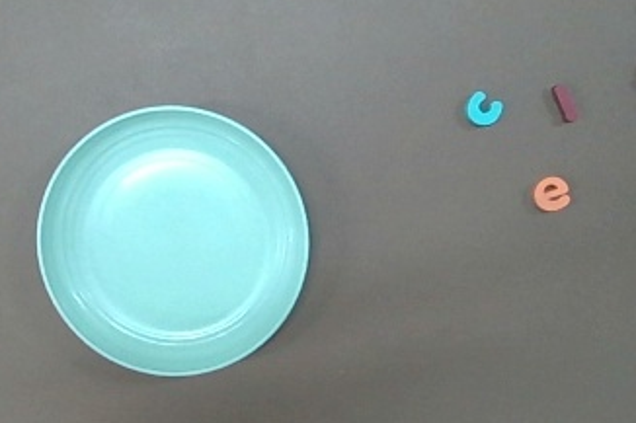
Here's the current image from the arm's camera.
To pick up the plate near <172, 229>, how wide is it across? Around 19.6 centimeters
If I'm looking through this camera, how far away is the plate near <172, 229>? Around 56.6 centimeters
